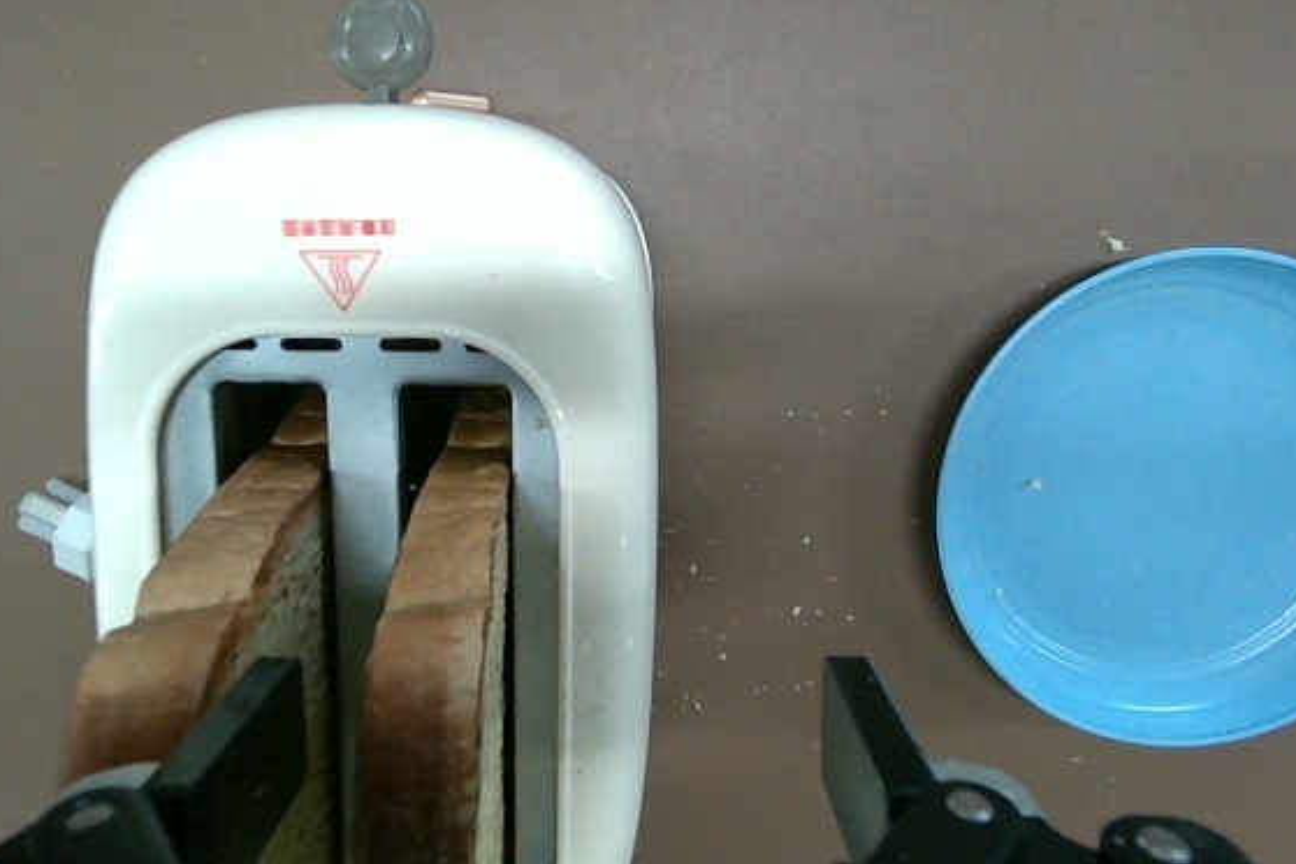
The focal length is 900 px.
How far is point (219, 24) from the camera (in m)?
0.34
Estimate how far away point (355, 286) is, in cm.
19.1
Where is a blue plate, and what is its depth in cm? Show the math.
Position in the image: (1148, 489)
Opposite edges: (1147, 258), (1147, 742)
Span in the image = 742 − 258 = 484 px
Physical span ≈ 19.3 cm
Distance from the camera = focal length × physical span / span in the image = 900 × 19.3 / 484 = 35.9 cm
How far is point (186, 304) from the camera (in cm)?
19.1
